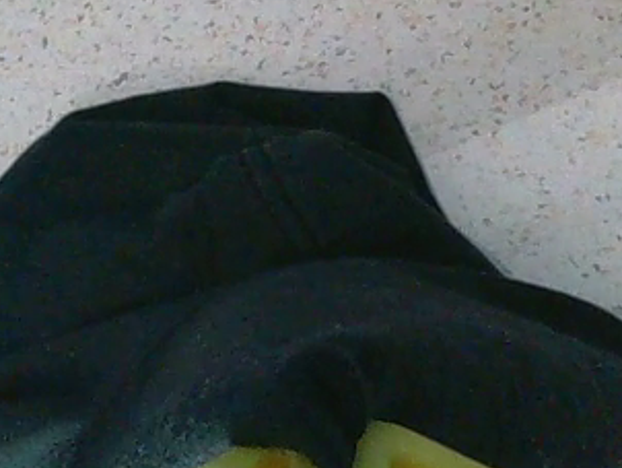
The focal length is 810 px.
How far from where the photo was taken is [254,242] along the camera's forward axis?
0.933ft

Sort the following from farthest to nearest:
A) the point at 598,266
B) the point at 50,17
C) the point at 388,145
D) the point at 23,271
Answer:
the point at 50,17
the point at 23,271
the point at 388,145
the point at 598,266

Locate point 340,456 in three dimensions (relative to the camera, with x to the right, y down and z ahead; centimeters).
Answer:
(0.3, 2.2, 8.3)

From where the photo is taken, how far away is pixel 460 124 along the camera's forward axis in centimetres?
29.0

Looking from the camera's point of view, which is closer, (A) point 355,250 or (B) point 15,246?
(A) point 355,250

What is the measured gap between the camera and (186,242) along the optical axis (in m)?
0.295

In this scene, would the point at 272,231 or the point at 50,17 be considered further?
the point at 50,17

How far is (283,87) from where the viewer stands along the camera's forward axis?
316mm

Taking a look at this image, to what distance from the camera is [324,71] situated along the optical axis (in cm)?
31.1

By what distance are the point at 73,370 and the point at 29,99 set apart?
13.2 centimetres

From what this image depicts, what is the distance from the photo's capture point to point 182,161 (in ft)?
1.014

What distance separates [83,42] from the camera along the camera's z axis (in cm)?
35.3

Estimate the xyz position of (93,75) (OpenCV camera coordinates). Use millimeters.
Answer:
(-94, -69, 349)

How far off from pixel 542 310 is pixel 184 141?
0.147 m

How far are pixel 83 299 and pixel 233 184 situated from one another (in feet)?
0.251

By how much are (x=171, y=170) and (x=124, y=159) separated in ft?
0.069

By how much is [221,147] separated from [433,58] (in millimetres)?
86

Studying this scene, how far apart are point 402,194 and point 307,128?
5.3 cm

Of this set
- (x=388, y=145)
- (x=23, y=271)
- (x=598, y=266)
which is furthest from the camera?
(x=23, y=271)

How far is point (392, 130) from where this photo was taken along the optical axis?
0.295 m

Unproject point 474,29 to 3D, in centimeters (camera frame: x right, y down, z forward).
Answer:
(6.1, -7.6, 29.2)

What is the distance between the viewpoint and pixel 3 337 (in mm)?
321

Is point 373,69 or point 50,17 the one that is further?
point 50,17
